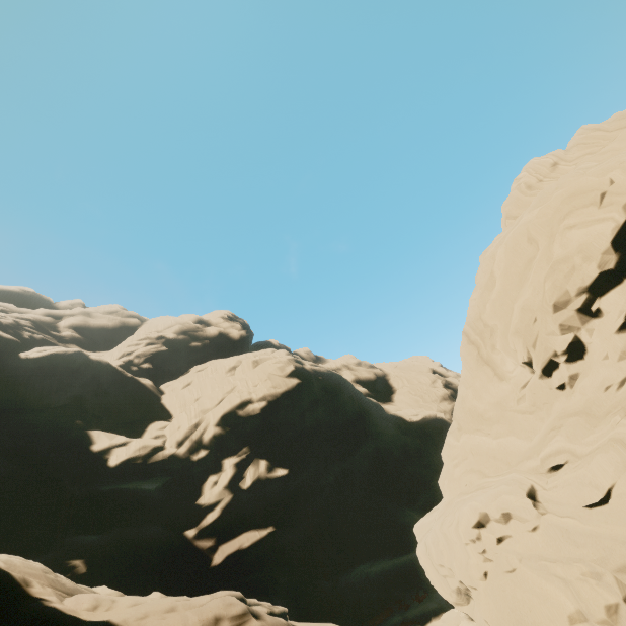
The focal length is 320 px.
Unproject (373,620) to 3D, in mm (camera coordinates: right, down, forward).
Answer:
(6631, 33999, 36274)

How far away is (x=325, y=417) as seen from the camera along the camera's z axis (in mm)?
53758

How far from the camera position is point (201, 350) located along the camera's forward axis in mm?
67364

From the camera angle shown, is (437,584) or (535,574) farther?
(437,584)

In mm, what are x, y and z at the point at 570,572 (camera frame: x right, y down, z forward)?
(10546, 10651, 13504)

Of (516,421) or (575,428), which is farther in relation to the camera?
(516,421)

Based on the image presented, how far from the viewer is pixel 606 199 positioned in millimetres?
17732

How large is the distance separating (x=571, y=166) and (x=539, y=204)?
53.5 ft

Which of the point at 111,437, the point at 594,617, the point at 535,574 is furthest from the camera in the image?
the point at 111,437

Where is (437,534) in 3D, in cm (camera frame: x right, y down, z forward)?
(781, 1397, 2068)

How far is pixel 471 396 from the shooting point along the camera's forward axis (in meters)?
23.7

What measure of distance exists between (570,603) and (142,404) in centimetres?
5268

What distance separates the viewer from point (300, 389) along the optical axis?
5078 centimetres

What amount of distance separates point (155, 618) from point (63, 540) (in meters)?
31.5

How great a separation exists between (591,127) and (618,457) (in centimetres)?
3553

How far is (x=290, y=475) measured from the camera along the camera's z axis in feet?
135

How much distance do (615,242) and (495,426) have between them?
1253 cm

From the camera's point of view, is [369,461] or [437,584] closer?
[437,584]

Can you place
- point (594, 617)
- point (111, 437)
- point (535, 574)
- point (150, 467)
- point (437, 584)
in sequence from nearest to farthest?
1. point (594, 617)
2. point (535, 574)
3. point (437, 584)
4. point (150, 467)
5. point (111, 437)

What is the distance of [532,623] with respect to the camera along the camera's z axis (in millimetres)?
13846

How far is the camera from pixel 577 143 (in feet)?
110

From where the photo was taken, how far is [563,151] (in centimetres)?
3454

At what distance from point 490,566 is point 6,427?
166 feet
